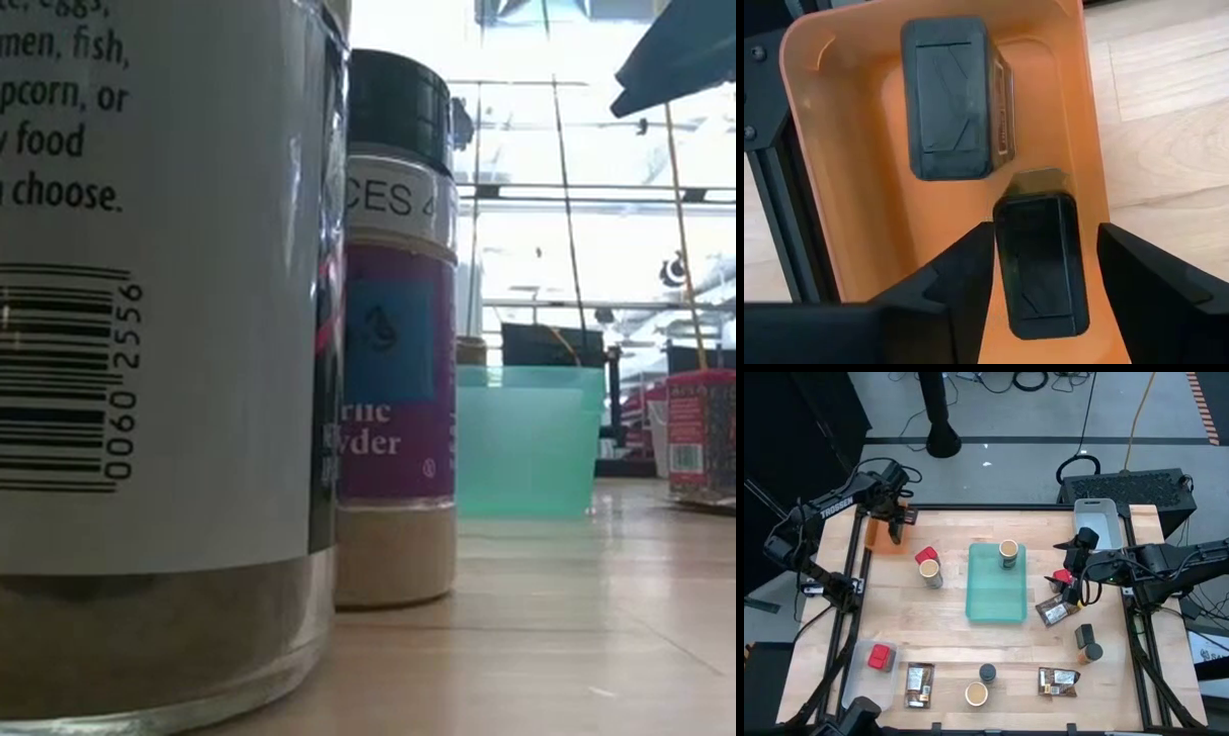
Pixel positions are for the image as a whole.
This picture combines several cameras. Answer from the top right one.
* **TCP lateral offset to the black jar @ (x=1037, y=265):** Left 0.2 centimetres
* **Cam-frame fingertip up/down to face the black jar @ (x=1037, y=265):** Down
